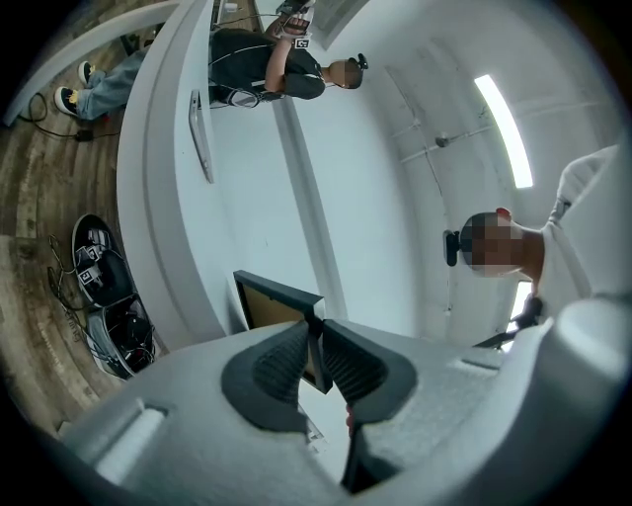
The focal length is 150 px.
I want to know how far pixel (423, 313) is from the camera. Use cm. about 215.8 cm
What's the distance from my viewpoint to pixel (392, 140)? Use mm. about 1767 mm
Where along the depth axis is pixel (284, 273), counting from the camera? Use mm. about 1190 mm
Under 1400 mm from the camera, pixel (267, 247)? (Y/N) Y
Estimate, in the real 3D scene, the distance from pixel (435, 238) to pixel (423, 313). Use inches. about 53.3 in
